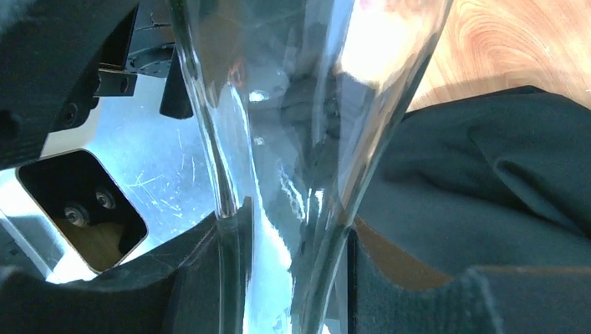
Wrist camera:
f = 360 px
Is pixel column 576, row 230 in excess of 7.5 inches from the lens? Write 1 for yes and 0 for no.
1
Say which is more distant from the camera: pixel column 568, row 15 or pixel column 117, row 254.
pixel column 568, row 15
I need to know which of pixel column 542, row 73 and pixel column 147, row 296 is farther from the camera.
pixel column 542, row 73
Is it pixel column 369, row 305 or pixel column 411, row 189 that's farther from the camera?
pixel column 411, row 189
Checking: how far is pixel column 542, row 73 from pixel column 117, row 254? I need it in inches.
11.4 inches
